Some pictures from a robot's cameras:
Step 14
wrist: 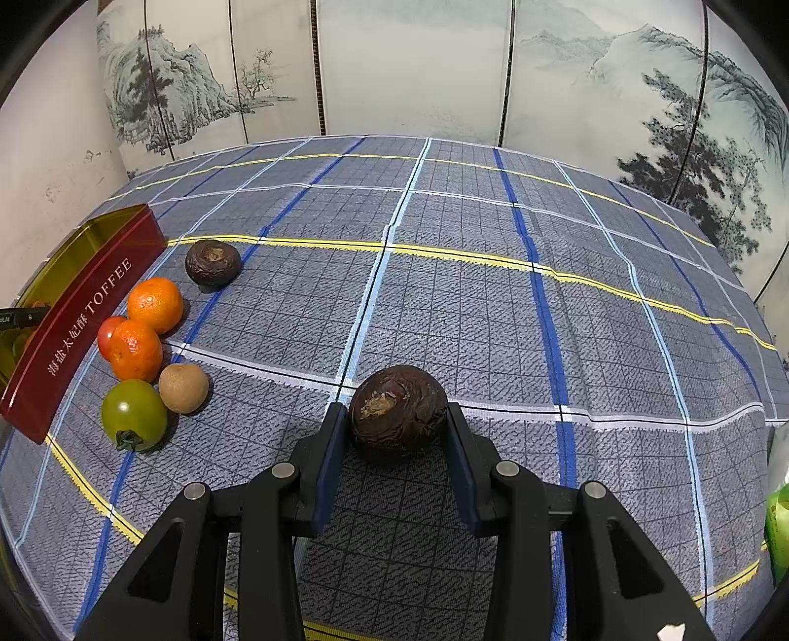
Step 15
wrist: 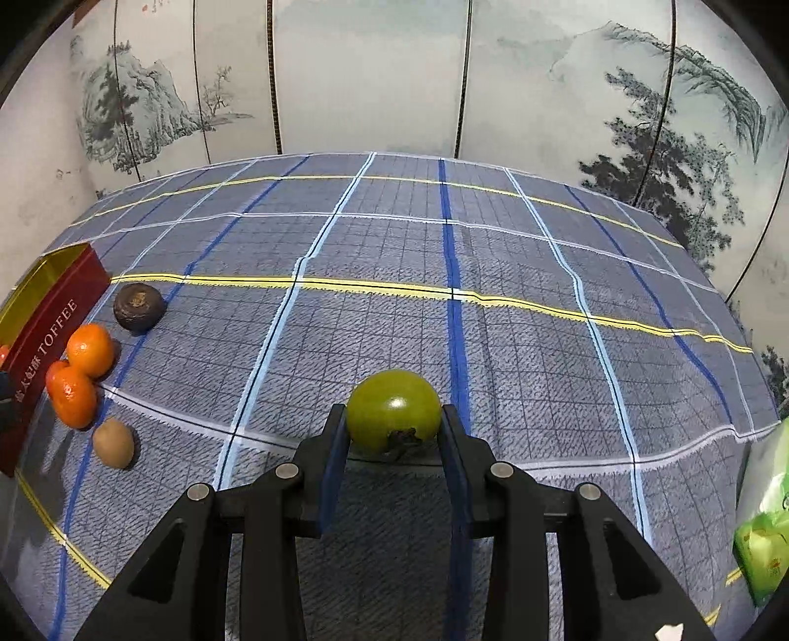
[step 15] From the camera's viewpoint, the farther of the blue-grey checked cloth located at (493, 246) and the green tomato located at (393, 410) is the blue-grey checked cloth.
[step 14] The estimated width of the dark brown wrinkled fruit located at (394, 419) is 3.8 centimeters.
